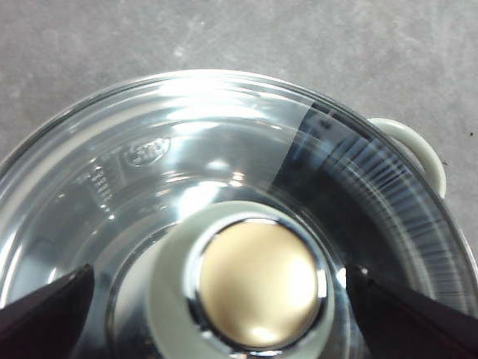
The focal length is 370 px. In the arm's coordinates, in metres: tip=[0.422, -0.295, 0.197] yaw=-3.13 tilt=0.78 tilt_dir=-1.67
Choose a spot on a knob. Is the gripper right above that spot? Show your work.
Knob: pixel (257, 285)
Spot straight below the gripper: (220, 274)
Gap right in the image ~ 0.010 m
Gap up in the image ~ -0.007 m
Image right, in the arm's axes = (cos(yaw), sin(yaw)) = (cos(-3.13), sin(-3.13)) = (-1.000, -0.012)
Image up, in the arm's axes = (-sin(yaw), cos(yaw)) = (0.012, -1.000)
Move = gap right * image right + gap up * image up = 0.010 * (-1.000, -0.012) + (-0.007) * (0.012, -1.000) = (-0.010, 0.007) m
Goal = tip + move = (0.422, -0.295) + (-0.010, 0.007) = (0.412, -0.288) m
Distance to move = sqrt((-0.010)**2 + 0.007**2) = 0.012 m
Lined up (within 0.02 m)? 0.012 < 0.02, so yes
